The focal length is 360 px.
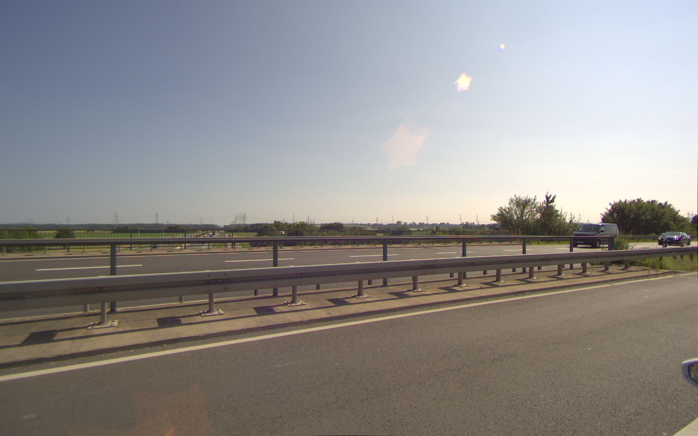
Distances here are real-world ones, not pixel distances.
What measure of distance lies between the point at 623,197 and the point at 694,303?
5617 cm

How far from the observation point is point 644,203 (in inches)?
1961

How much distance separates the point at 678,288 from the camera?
834 cm

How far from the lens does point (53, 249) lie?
1613cm

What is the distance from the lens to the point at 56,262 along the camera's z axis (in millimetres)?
13213

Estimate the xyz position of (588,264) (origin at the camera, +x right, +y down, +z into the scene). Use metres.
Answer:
(7.96, 1.42, 12.04)

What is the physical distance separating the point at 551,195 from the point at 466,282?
37.8 m

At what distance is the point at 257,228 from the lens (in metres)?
21.2

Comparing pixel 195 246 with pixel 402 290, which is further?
pixel 195 246

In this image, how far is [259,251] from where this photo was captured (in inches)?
717

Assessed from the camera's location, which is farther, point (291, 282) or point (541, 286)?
point (541, 286)

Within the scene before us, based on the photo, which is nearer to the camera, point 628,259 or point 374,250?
point 628,259

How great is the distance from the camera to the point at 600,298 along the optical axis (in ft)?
23.6

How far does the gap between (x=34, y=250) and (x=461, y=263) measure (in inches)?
721

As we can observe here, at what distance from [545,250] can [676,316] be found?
208 inches

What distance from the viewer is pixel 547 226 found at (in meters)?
41.4

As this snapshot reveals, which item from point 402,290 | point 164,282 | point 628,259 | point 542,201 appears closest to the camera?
point 164,282

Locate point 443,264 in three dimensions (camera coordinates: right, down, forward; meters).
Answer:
(1.91, 0.87, 7.41)

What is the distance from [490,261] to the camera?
8.19 meters

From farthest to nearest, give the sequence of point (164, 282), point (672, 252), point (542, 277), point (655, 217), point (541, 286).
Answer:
point (655, 217) → point (672, 252) → point (542, 277) → point (541, 286) → point (164, 282)

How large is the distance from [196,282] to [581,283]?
28.6ft

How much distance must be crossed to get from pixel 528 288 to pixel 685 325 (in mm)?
2812

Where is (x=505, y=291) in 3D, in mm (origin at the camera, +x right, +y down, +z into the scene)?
(3236, 1428, 7524)
